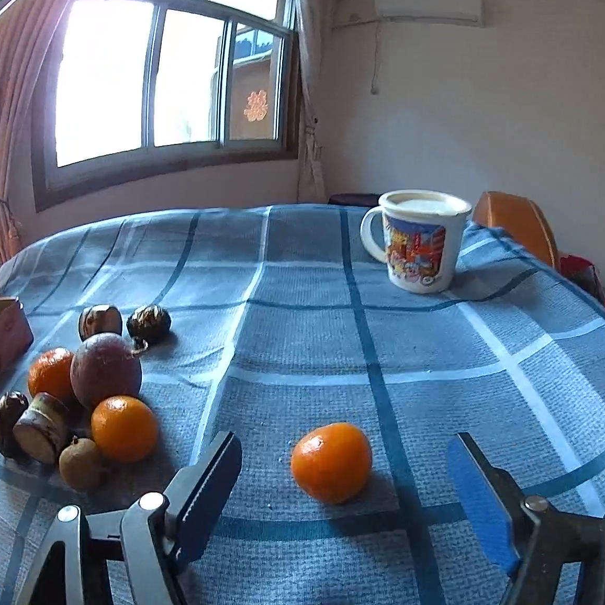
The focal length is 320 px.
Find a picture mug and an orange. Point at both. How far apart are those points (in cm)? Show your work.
Picture mug: at (423, 224), depth ~ 28.3 cm
Orange: at (333, 458), depth ~ 12.7 cm
Gap in the image plane ~ 18.3 cm
Depth gap = 28.3 - 12.7 = 15.6 cm
Straight-line distance = sqrt(gap in the image plane**2 + depth gap**2) = sqrt(18.3**2 + 15.6**2) = 24.0 cm
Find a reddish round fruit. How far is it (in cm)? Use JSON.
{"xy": [107, 365], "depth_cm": 14.8}
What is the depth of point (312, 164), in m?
2.083
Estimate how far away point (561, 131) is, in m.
1.421
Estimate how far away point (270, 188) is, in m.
1.956
